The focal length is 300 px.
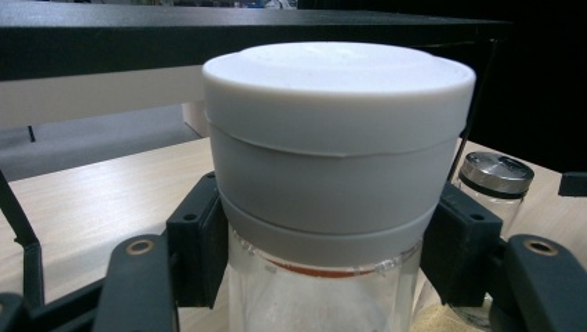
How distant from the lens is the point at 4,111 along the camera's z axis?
4.021ft

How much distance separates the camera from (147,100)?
1.523 m

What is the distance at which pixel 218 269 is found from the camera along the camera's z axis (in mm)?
81

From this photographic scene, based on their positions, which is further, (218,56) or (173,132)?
(173,132)

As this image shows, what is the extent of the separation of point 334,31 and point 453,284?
0.464 ft

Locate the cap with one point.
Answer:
(339, 139)

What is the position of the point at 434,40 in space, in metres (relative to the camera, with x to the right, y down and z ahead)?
(0.112, -0.100, 0.238)

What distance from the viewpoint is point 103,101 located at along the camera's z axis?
141.2 centimetres

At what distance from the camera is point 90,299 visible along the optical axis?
0.062 m

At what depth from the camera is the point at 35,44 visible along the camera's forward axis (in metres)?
0.092

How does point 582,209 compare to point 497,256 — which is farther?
point 582,209

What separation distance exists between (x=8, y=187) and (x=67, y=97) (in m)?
1.341

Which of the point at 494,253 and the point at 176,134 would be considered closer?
the point at 494,253

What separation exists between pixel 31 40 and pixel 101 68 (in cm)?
1.9

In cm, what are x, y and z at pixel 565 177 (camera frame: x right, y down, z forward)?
(27.3, 1.2, 29.9)

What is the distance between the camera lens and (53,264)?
0.922 ft

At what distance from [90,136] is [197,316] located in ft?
7.117

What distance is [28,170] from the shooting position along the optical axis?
157.3 centimetres
